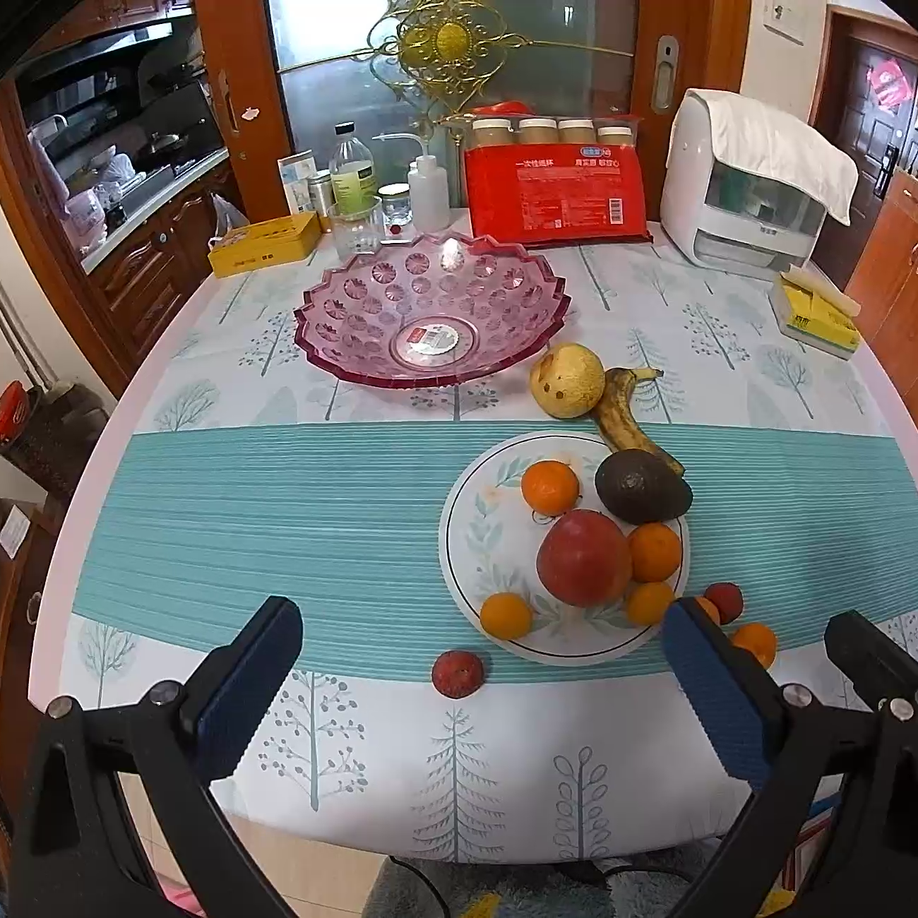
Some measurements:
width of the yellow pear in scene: 6.6 centimetres
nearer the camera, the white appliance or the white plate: the white plate
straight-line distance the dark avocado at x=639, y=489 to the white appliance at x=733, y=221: 48.5 centimetres
